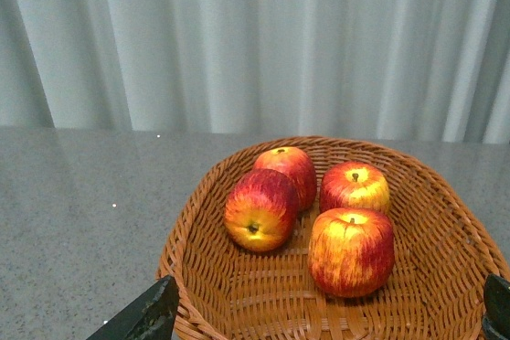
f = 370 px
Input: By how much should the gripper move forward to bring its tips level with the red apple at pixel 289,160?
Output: About 26.4 cm along the axis.
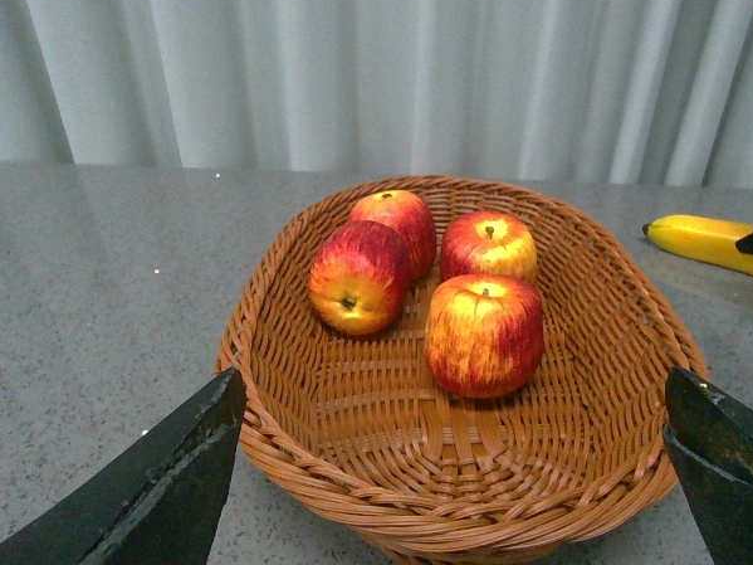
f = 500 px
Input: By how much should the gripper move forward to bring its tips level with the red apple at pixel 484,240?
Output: About 22.7 cm along the axis.
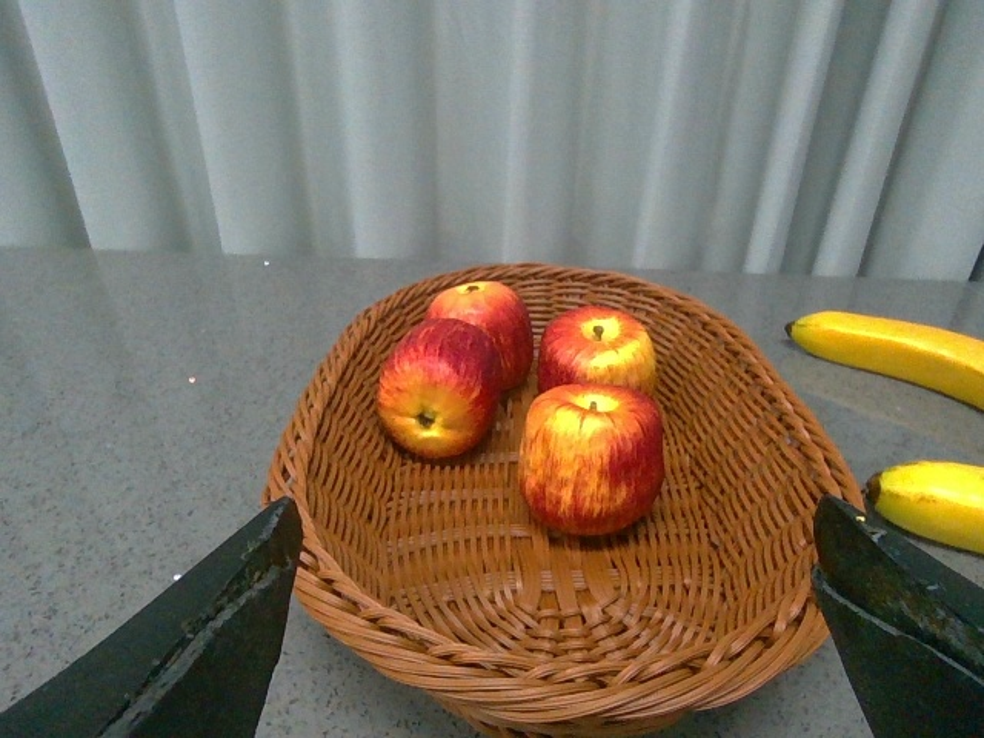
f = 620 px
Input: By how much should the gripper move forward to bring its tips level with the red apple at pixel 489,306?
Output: About 26.1 cm along the axis.
